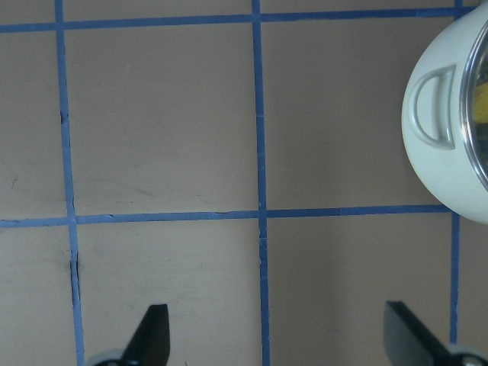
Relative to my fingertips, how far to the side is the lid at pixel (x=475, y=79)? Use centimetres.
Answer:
Right by 18.1 cm
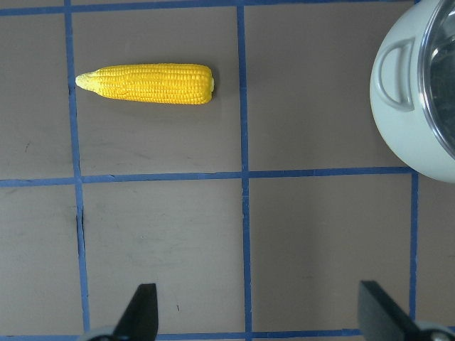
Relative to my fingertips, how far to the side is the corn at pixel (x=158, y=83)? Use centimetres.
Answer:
Left by 10.2 cm
